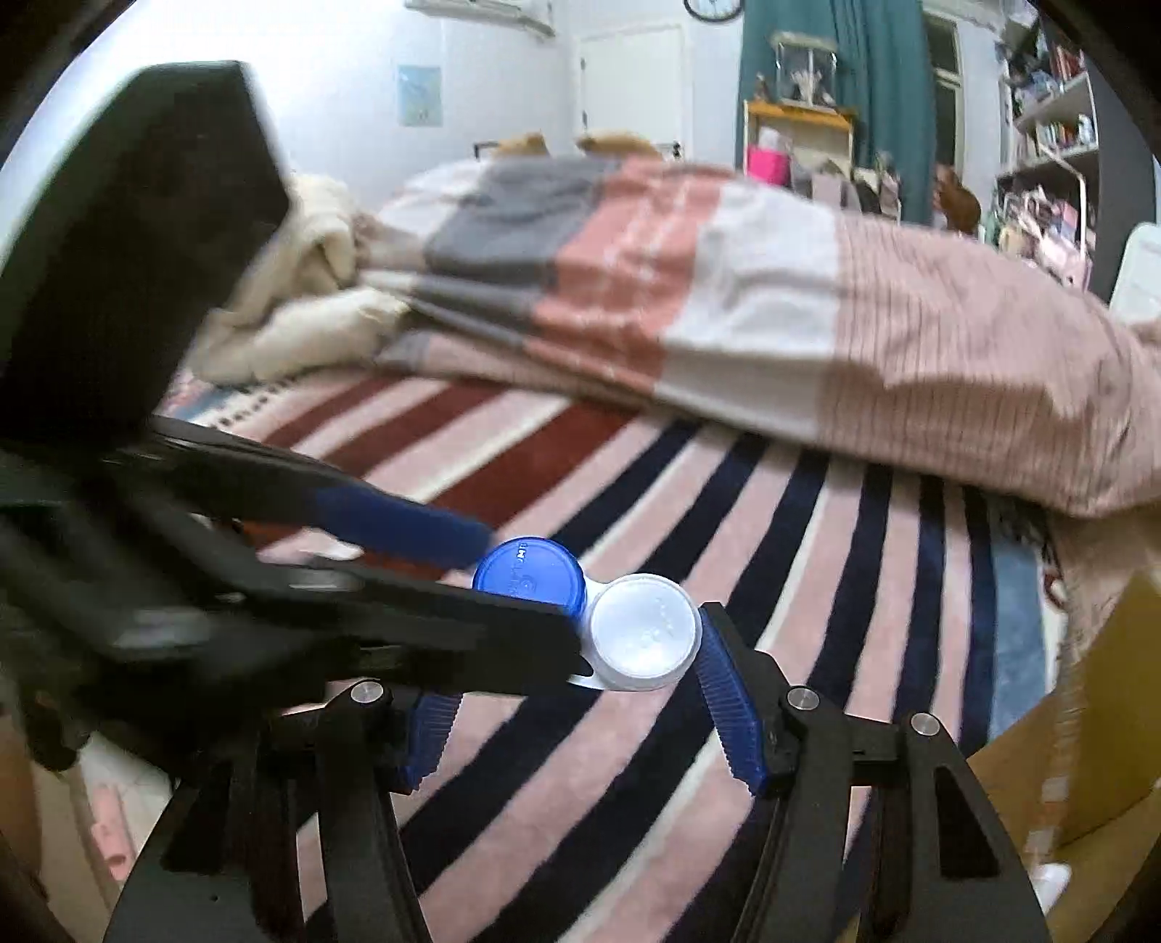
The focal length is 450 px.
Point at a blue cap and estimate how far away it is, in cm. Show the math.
Pixel: (526, 568)
Edge pixels: (485, 556), (585, 586)
Apparent size = √((585 - 485)² + (586 - 556)²) = 104 px
True size ≈ 2.6 cm
Depth = focal length × true size / apparent size = 450 × 2.6 / 104 = 11.2 cm
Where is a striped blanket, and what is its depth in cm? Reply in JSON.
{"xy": [578, 813], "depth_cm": 18.4}
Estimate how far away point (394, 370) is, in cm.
55.0
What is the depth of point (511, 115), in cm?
209.7
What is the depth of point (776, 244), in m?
0.389
